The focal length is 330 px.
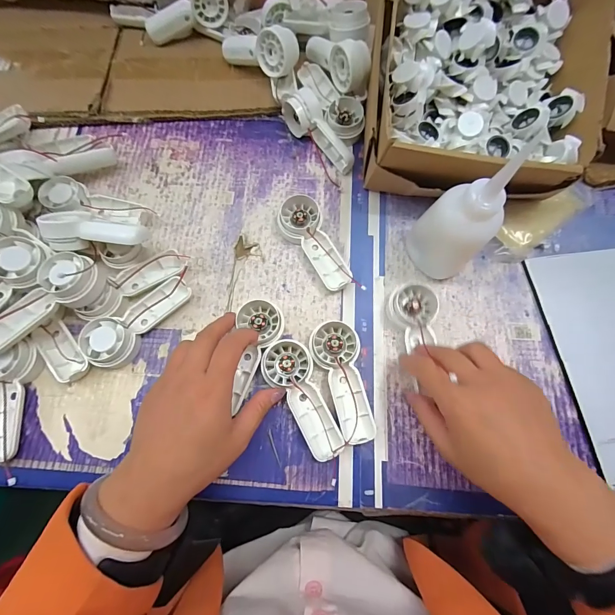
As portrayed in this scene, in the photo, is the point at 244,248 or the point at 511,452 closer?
the point at 511,452

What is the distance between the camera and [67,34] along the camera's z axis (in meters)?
0.47

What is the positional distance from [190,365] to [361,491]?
184mm

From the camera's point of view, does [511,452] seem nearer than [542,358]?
Yes

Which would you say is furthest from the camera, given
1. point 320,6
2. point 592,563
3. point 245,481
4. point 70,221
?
point 320,6

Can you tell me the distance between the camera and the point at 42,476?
0.957ft

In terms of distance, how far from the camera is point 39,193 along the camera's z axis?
1.146 ft

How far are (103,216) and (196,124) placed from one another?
161mm

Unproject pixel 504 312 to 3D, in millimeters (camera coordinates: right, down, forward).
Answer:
(205, 5, 345)

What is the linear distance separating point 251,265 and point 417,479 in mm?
261

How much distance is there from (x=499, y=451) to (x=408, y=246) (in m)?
0.21

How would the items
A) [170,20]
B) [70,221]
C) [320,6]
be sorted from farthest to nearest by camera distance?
[170,20] → [320,6] → [70,221]

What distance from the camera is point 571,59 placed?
324mm

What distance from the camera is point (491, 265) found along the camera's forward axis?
362 millimetres

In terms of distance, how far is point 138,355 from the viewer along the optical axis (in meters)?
0.33

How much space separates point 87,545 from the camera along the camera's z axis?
20.5cm

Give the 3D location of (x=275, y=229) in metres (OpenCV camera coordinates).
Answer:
(-0.036, -0.087, 0.371)

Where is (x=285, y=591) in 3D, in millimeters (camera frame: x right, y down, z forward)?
(-17, 221, 258)

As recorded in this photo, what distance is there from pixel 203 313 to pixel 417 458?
0.25 m

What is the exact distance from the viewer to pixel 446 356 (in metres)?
0.28

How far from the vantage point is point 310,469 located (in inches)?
11.71

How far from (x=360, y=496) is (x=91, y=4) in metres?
0.73
